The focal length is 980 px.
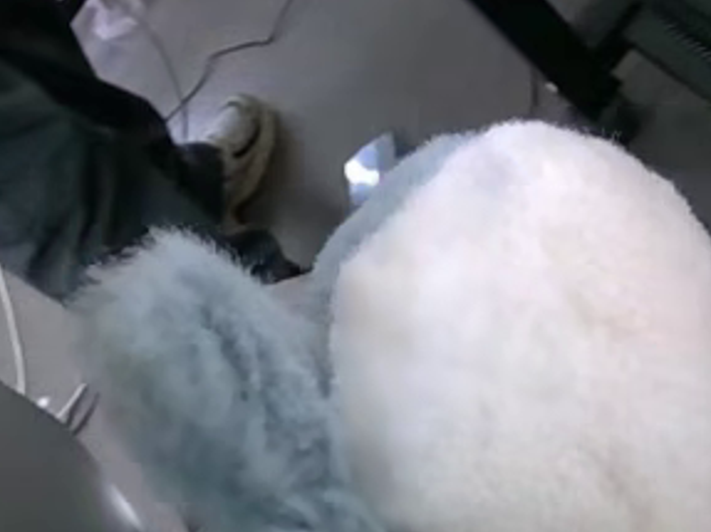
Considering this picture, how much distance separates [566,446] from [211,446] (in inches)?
0.84

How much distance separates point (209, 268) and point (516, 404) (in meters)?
0.021

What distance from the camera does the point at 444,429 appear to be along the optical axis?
0.058 meters

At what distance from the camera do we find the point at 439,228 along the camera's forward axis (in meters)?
0.067

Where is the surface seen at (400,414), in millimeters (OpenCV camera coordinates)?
(3, 9, 59)

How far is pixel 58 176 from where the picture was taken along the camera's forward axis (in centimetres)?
91.5

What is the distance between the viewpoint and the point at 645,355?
2.47 inches

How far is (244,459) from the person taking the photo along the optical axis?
0.189ft

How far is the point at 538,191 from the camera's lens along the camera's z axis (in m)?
0.068

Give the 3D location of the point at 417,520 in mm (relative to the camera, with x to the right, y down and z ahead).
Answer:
(4, 15, 57)

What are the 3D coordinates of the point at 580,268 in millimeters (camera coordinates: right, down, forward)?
(15, 0, 64)

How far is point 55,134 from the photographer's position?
0.912m

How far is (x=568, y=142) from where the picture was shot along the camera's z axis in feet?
0.248

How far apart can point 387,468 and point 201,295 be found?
15 mm

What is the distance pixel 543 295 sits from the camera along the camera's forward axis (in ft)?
0.204
